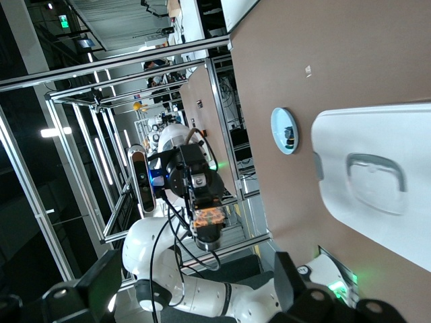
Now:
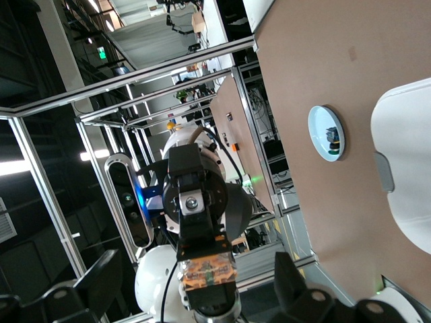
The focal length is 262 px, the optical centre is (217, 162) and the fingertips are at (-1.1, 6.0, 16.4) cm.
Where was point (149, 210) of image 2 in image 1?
[153, 186]
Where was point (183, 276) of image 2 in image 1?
[196, 218]
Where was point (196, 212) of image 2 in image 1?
[201, 186]
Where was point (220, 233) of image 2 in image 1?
[216, 197]
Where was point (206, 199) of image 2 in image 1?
[206, 179]
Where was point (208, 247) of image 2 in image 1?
[209, 204]
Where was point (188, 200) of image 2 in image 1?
[197, 179]
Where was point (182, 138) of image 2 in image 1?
[175, 134]
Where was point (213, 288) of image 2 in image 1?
[210, 226]
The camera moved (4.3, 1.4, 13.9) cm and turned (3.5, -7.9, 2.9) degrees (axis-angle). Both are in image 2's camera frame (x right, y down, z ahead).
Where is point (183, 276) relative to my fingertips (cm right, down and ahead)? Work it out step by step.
Same point in image 1: (196, 218)
Lens distortion: small
Without the rotation = (196, 218) rotated by (-3.5, 7.9, -2.9) degrees = (235, 235)
Shift in x = 235 - 183 = 52 px
Pixels from centre = 235 - 217 = 18 px
Depth = (focal length * move right - pixels from centre * move ahead) / shift = (262 * 4.3 - 18 * 13.9) / 52 = (1126.6 - 250.2) / 52 = 876.4 / 52 = 16.9 cm
Right of the camera = (x - centre x) * depth / focal length = (183 - 217) * 16.9 / 262 = -2.2 cm
Down from the camera = (y - centre y) * depth / focal length = (276 - 162) * 16.9 / 262 = 7.4 cm
Offset = (right, down, depth) - fingertips = (-2.2, 7.4, 16.9) - (-1.1, 6.0, 16.4) = (-1.1, 1.4, 0.5) cm
Is that point where the fingertips would close? maybe
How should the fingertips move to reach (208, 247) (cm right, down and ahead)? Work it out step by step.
Same point in image 1: (209, 204)
Lens distortion: small
Without the rotation = (209, 204) rotated by (-3.5, 7.9, -2.9) degrees = (248, 220)
Shift in x = 248 - 208 = 40 px
Pixels from centre = 248 - 217 = 31 px
Depth = (focal length * move right - pixels from centre * move ahead) / shift = (262 * 4.3 - 31 * 13.9) / 40 = (1126.6 - 430.9) / 40 = 695.7 / 40 = 17.4 cm
Right of the camera = (x - centre x) * depth / focal length = (208 - 217) * 17.4 / 262 = -0.6 cm
Down from the camera = (y - centre y) * depth / focal length = (247 - 162) * 17.4 / 262 = 5.6 cm
Offset = (right, down, depth) - fingertips = (-0.6, 5.6, 17.4) - (-1.1, 6.0, 16.4) = (0.5, -0.4, 1.0) cm
Is that point where the fingertips would close? maybe
